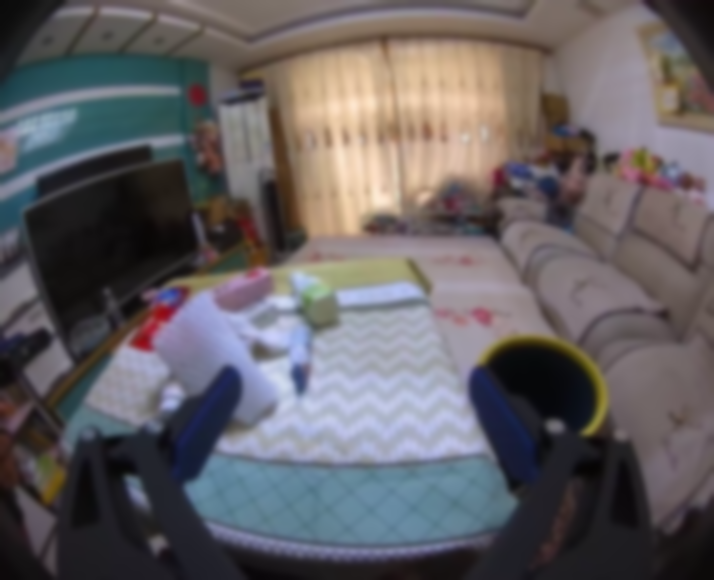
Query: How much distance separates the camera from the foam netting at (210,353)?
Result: 25.4 centimetres
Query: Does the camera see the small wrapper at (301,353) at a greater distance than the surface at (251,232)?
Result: No
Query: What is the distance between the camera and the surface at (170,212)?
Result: 170.8 centimetres
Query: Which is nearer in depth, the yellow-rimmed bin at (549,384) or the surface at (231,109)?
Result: The yellow-rimmed bin at (549,384)
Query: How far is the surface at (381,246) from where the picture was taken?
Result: 232.1 centimetres
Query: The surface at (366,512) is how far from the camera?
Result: 18.0 centimetres
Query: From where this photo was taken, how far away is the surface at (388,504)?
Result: 18.4 centimetres
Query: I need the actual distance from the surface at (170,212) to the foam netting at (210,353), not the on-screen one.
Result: 204.6 centimetres
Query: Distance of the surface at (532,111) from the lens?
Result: 191.0 centimetres
